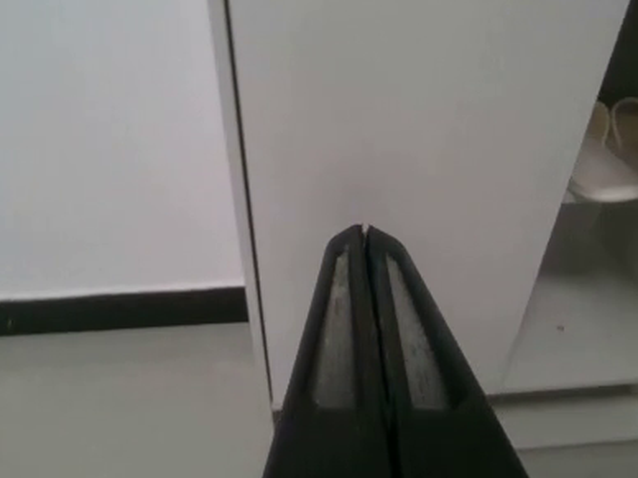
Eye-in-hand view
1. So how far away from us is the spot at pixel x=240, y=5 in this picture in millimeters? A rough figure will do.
303 mm
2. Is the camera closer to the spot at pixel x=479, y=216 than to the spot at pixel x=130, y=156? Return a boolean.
true
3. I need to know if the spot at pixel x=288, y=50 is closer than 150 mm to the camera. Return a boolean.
false
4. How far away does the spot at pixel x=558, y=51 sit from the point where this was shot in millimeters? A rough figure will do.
335 mm
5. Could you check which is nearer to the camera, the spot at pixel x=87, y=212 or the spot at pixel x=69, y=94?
the spot at pixel x=69, y=94
